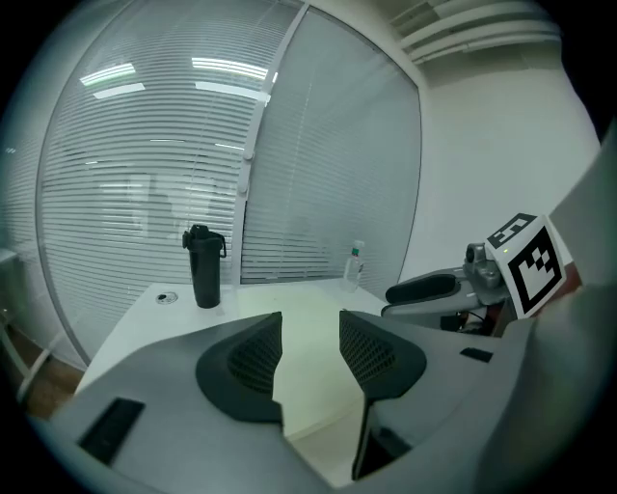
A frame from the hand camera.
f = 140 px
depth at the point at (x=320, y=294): 532 mm
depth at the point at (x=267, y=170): 478 mm
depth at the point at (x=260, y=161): 459 mm
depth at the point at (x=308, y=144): 519 mm
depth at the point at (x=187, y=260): 422 mm
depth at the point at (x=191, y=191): 384 mm
